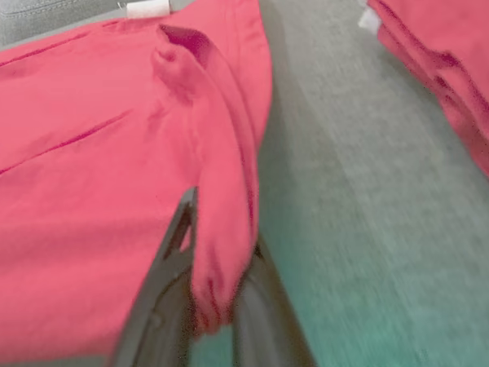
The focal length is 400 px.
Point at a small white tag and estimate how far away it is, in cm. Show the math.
Location: (151, 8)
Endpoints: (126, 12), (170, 5)
Size in pixels = √((170 - 126)² + (12 - 5)²) = 45 px
True size ≈ 3.1 cm
Distance from the camera = focal length × true size / size in pixels = 400 × 3.1 / 45 = 27.6 cm
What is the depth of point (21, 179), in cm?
16.9
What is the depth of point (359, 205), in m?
0.136
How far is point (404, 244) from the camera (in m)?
0.124
